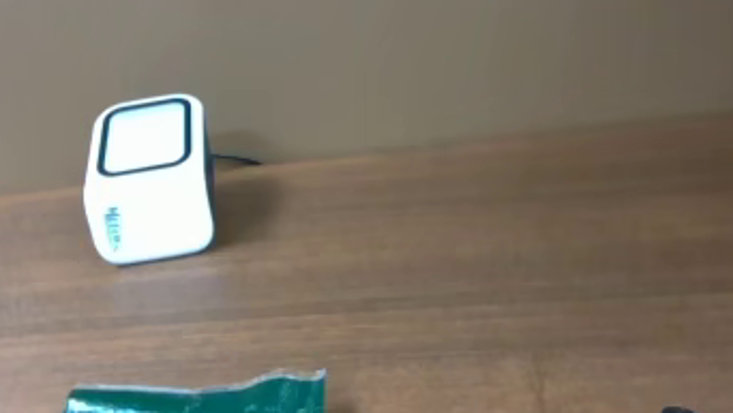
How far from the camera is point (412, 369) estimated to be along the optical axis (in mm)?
379

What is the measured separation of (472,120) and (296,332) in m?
0.290

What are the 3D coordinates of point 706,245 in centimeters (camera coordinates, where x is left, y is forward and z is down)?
(-21.0, 44.9, 2.4)

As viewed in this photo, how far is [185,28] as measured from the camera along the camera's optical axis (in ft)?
1.901

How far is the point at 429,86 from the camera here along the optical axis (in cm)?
60.9

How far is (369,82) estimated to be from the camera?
1.987 ft

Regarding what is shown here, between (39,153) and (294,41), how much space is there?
0.268m

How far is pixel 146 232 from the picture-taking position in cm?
49.6

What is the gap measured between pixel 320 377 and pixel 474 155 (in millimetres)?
311

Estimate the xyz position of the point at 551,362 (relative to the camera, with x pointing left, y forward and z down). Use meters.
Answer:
(-0.095, 0.372, 0.081)

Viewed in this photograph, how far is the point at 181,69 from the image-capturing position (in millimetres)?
598

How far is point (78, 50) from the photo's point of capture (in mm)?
587

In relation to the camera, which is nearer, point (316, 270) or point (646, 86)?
point (316, 270)

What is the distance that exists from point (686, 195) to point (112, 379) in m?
0.402

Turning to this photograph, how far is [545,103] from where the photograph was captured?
2.027 ft

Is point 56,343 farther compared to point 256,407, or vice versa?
point 56,343

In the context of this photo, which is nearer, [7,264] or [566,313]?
[566,313]

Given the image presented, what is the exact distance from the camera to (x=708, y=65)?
602 millimetres

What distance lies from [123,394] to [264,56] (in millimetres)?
331

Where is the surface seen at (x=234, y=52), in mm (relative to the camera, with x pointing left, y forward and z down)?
(114, 591, -133)

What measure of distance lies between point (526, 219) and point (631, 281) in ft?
0.313

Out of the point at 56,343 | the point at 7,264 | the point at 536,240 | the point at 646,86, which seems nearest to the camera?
the point at 56,343

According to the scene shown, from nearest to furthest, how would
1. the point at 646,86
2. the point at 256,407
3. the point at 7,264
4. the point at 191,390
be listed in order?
1. the point at 256,407
2. the point at 191,390
3. the point at 7,264
4. the point at 646,86
